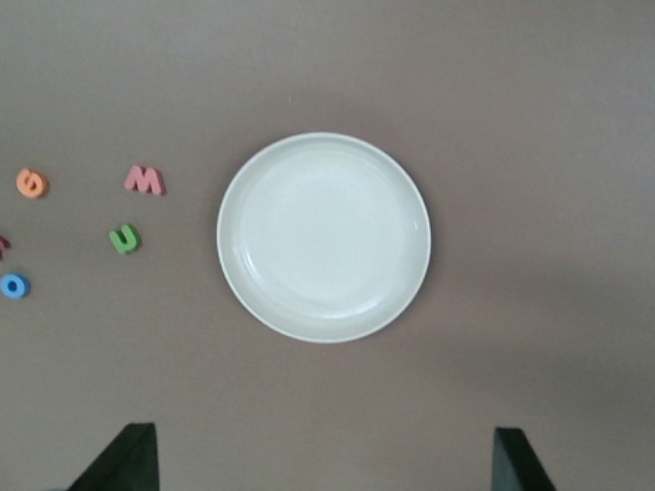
(1) Is the surface at x=108, y=454 nearer the camera than the surface at x=577, y=221, or is it the reverse?
Solution: surface at x=108, y=454
(2) Is the surface at x=78, y=148 nearer the camera than the surface at x=618, y=55, or is it the reverse?
Solution: surface at x=618, y=55
(3) Work out how far the surface at x=257, y=84 is from the camera's viewpoint. Report lengths in centimetres. Digits only.
Solution: 52.8
(4) Let me check the distance from the surface at x=257, y=84 to the surface at x=564, y=249. Report lengths in centimetres. Digits only.
Solution: 32.8
